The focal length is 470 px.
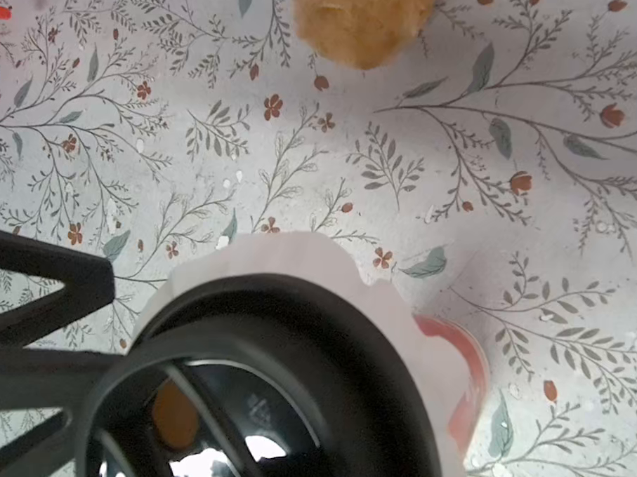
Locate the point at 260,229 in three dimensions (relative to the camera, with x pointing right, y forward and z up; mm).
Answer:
(-39, 332, 6)

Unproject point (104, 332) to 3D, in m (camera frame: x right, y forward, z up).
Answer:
(-0.170, 0.394, -0.071)

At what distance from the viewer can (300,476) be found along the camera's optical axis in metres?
0.10

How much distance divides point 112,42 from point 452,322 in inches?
14.28

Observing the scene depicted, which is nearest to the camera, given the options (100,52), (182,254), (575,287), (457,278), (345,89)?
(575,287)

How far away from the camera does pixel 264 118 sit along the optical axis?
341 millimetres

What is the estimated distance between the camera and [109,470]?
0.12 meters

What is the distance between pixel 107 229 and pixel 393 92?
25.8cm

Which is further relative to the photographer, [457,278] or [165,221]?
[165,221]

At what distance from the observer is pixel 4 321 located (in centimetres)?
17.1

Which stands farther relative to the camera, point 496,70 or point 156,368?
point 496,70

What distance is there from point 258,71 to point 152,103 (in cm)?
10.2

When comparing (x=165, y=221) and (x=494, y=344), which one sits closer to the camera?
(x=494, y=344)

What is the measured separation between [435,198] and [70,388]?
0.688 feet

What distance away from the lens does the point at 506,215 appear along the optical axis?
25.3cm

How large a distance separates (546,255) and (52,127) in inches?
16.96

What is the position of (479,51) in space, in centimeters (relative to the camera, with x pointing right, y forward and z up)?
(9.5, 27.1, 10.2)

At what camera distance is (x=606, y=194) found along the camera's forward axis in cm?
23.0

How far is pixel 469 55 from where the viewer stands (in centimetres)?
27.3

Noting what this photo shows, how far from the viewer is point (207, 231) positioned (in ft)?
1.16

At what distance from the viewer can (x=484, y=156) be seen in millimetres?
263

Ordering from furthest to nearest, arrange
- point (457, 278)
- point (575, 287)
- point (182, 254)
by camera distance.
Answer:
1. point (182, 254)
2. point (457, 278)
3. point (575, 287)

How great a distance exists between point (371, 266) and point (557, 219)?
0.11m
